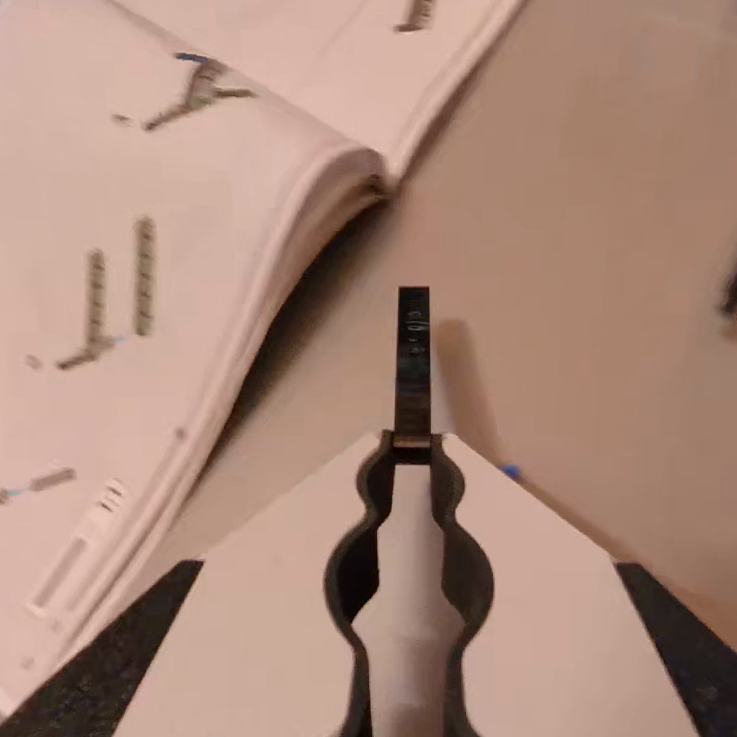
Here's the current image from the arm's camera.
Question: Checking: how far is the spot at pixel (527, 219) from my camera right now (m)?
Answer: around 0.20m

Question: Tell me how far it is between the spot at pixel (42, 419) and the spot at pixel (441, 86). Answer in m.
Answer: around 0.15m

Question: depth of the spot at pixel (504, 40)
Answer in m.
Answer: around 0.22m

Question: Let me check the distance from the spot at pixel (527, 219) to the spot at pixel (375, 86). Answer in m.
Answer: around 0.06m

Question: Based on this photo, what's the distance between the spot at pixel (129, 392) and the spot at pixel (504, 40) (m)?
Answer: around 0.15m

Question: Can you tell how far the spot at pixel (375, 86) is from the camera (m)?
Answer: around 0.22m

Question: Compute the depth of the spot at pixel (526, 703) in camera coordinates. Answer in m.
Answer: around 0.07m

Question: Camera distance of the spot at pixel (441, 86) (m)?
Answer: around 0.21m

